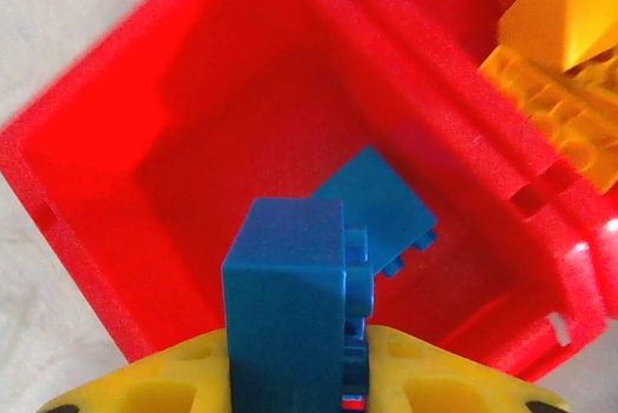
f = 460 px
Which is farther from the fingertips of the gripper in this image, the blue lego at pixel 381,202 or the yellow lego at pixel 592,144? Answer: The yellow lego.
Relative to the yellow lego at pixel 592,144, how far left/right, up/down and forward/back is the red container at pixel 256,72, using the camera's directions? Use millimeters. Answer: 127 millimetres to the left, 36 millimetres up and 41 millimetres forward.
